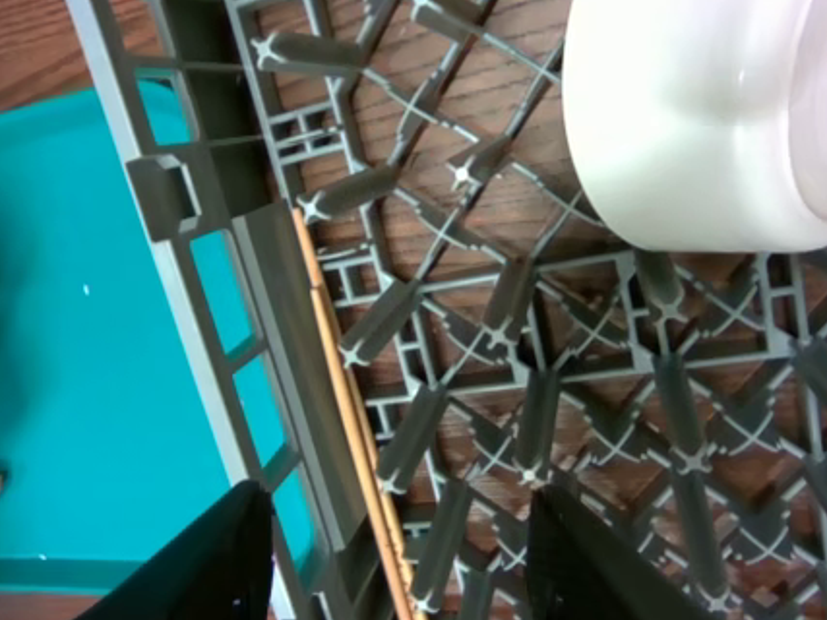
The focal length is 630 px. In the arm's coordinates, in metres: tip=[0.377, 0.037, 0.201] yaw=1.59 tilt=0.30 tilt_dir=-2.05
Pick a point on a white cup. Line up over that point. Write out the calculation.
White cup: pixel (765, 49)
Going straight down, the gripper lands at: (517, 241)
Offset right in the image ≈ 0.059 m
Offset up in the image ≈ 0.071 m
Image right, in the arm's axes = (cos(yaw), sin(yaw)) = (cos(1.59), sin(1.59)) = (-0.019, 1.000)
Image up, in the arm's axes = (-sin(yaw), cos(yaw)) = (-1.000, -0.019)
Move = offset right × image right + offset up × image up = 0.059 × (-0.019, 1.000) + 0.071 × (-1.000, -0.019) = (-0.072, 0.058) m
Goal = tip + move = (0.377, 0.037) + (-0.072, 0.058) = (0.305, 0.095) m
Distance to move = √((-0.072)² + 0.058²) = 0.092 m
Already lined up (within 0.02 m)? 0.092 ≥ 0.02, so no
